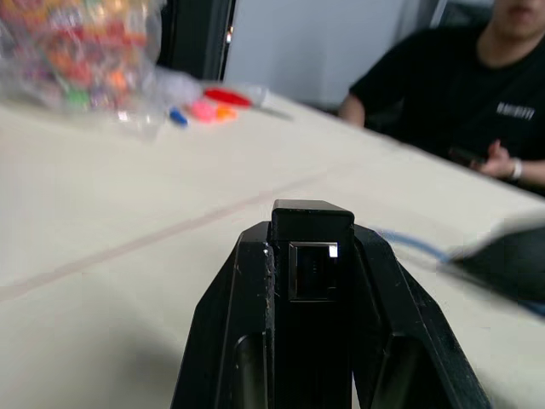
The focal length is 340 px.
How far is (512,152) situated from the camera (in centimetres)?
87.4

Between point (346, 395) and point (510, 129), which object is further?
point (510, 129)

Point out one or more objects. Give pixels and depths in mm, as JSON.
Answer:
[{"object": "black shirt", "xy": [460, 86], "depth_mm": 872}, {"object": "small black box", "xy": [312, 256], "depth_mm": 78}]

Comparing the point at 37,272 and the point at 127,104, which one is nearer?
the point at 37,272

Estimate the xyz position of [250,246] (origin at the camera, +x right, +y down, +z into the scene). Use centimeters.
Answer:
(-0.5, 0.9, 7.6)

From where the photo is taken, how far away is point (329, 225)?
0.262 ft

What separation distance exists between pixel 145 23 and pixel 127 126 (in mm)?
125

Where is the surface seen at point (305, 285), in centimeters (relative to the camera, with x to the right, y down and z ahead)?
(0.7, 1.8, 7.7)

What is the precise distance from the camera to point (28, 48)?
306 millimetres

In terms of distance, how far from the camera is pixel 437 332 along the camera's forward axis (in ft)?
0.198

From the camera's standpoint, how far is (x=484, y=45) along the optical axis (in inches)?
33.72

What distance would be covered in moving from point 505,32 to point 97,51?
3.107ft

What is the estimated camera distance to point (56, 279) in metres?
0.155

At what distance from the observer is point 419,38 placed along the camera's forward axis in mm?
908

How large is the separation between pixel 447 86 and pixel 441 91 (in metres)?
0.019

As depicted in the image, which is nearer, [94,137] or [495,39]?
[94,137]

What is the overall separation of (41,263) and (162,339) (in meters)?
0.075

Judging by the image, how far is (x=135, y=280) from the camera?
16.6 centimetres
